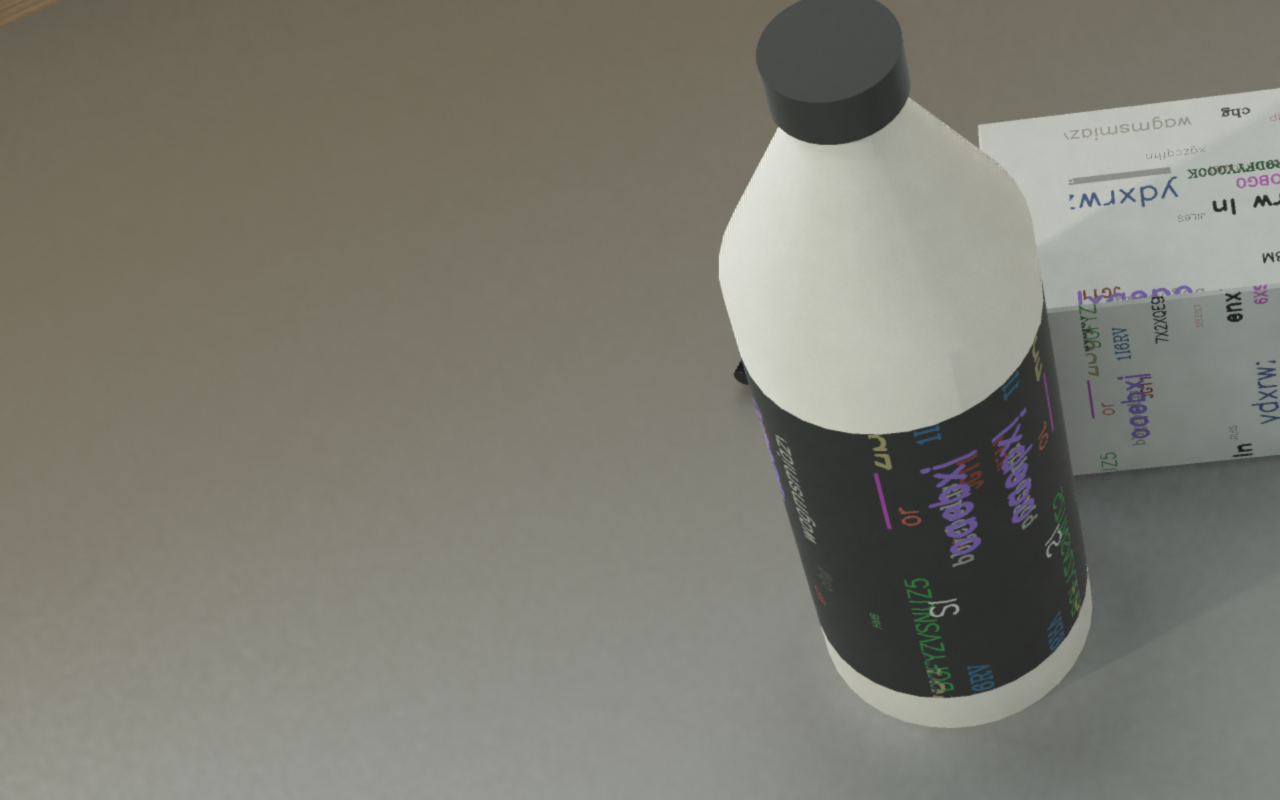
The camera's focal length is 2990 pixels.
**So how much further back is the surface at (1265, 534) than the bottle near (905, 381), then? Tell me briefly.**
Approximately 5.1 inches.

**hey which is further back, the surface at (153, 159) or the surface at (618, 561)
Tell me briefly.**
The surface at (153, 159) is farther.

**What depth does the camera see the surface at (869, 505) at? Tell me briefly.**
Somewhere near 26.6 inches.

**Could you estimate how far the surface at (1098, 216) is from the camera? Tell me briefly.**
Depth: 29.4 inches.

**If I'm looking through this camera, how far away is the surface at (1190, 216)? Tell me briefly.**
Around 29.2 inches.

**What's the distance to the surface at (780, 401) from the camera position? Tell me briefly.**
Somewhere near 26.0 inches.

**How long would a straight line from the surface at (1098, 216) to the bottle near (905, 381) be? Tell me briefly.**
Roughly 5.2 inches in a straight line.

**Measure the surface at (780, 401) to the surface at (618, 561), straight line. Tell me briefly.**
My estimate is 6.1 inches.

